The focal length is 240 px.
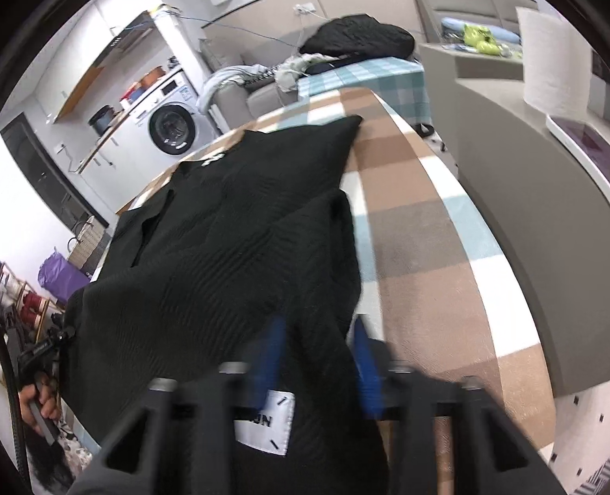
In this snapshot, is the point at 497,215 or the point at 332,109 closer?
the point at 497,215

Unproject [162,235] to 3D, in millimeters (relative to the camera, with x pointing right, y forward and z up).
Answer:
(-208, 309, 21)

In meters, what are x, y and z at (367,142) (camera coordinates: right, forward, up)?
(0.076, 0.274, 0.131)

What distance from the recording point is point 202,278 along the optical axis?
0.170m

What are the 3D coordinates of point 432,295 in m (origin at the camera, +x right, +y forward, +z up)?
(0.079, 0.132, -0.029)

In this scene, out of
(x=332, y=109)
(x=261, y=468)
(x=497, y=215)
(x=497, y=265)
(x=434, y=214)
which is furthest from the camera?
(x=332, y=109)

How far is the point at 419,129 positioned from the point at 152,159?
2309mm

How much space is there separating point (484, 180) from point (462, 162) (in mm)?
78

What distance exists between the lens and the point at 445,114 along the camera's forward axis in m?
0.663

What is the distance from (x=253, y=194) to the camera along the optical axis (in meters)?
0.244

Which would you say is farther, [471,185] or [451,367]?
[471,185]

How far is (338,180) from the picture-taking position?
23.3cm

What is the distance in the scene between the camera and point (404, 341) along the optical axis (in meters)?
0.123

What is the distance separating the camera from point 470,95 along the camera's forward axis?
0.210 metres

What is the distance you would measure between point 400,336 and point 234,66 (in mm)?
1964

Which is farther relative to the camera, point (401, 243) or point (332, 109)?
point (332, 109)

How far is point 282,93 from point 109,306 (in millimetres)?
1645

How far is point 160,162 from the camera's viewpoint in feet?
6.564

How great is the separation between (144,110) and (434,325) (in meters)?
2.434

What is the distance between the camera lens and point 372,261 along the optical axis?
0.546ft

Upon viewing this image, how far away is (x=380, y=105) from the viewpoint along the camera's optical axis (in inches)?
13.82

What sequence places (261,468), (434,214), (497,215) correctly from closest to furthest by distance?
(261,468) → (434,214) → (497,215)

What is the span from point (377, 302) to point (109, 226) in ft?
11.246
